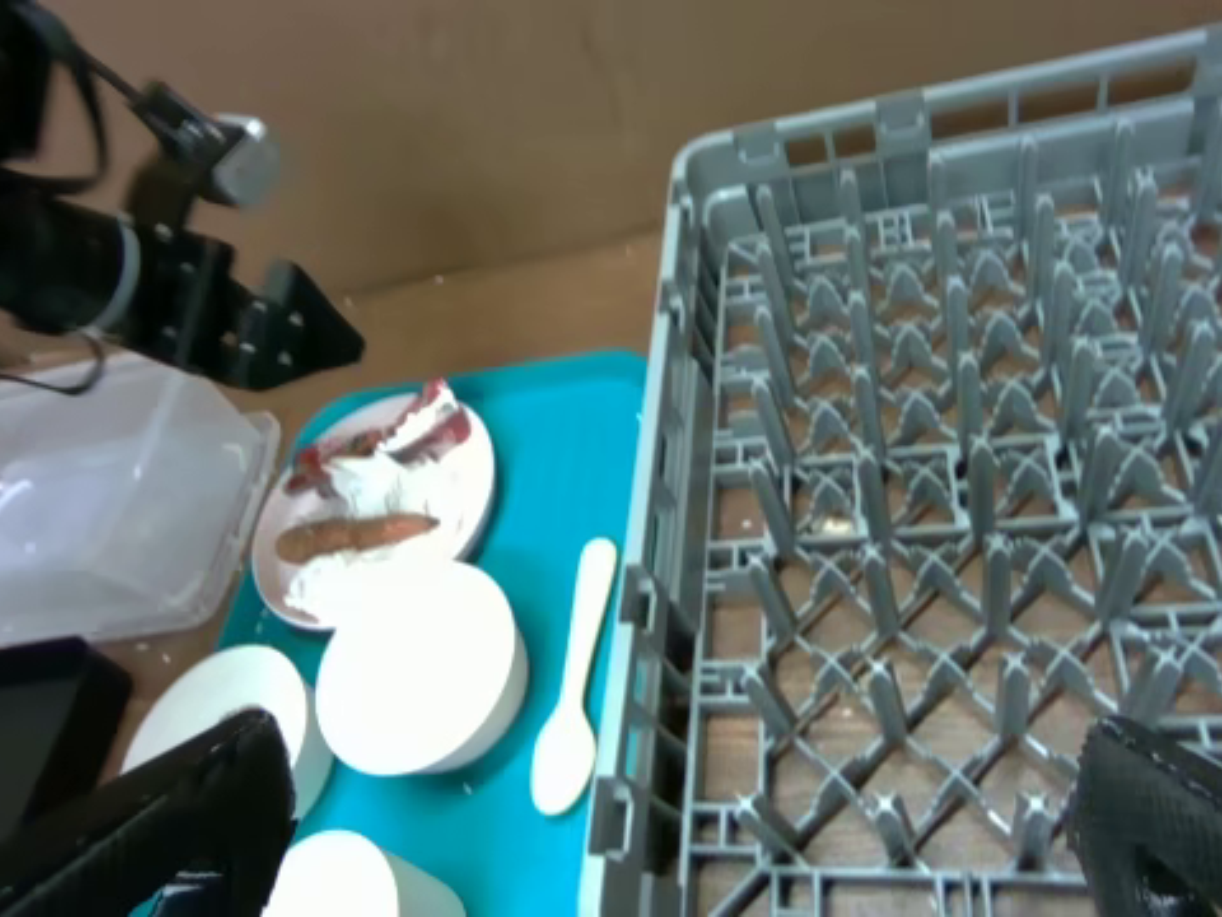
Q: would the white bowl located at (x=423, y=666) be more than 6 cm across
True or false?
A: true
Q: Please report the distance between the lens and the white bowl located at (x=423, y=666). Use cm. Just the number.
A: 47.3
